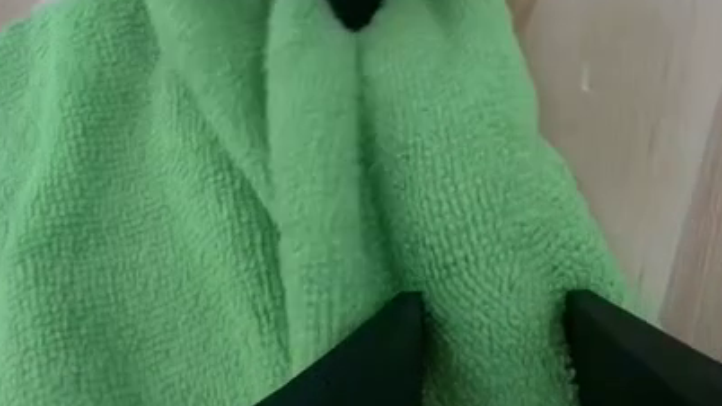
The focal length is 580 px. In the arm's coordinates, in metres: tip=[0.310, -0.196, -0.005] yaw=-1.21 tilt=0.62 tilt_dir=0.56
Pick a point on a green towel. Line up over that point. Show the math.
Green towel: pixel (191, 167)
Where the gripper would land: (491, 319)
Error right in the image ~ -0.066 m
Error up in the image ~ 0.034 m
Image right, in the arm's axes = (cos(yaw), sin(yaw)) = (cos(-1.21), sin(-1.21)) = (0.353, -0.936)
Image up, in the arm's axes = (-sin(yaw), cos(yaw)) = (0.936, 0.353)
Move = error right * image right + error up * image up = -0.066 * (0.353, -0.936) + 0.034 * (0.936, 0.353) = (0.009, 0.074) m
New position = tip + move = (0.310, -0.196) + (0.009, 0.074) = (0.319, -0.122) m
Distance to move = sqrt(0.009**2 + 0.074**2) = 0.075 m
Lined up already (within 0.02 m)? 0.075 >= 0.02, so no
